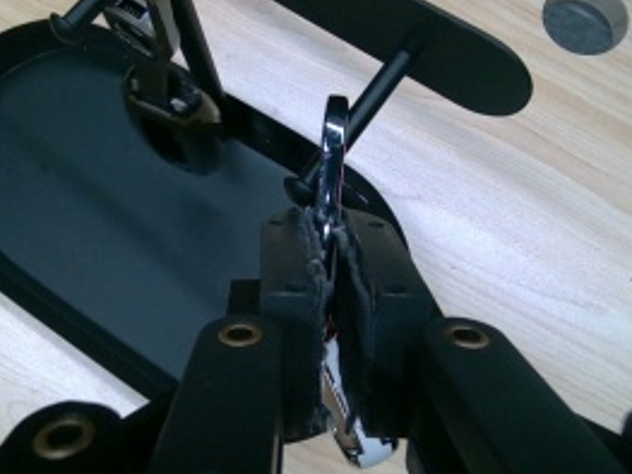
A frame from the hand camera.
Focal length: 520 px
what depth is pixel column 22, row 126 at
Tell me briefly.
Roughly 0.307 metres from the viewpoint.
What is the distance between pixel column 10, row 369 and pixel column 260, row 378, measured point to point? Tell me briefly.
About 0.279 metres.
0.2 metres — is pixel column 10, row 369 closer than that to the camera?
no
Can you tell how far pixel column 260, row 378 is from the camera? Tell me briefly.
Maybe 0.064 metres.
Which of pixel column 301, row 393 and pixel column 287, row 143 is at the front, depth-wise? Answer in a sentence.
It's pixel column 301, row 393.
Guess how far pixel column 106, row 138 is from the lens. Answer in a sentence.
Its depth is about 0.306 metres.
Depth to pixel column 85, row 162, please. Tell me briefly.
Approximately 0.303 metres.
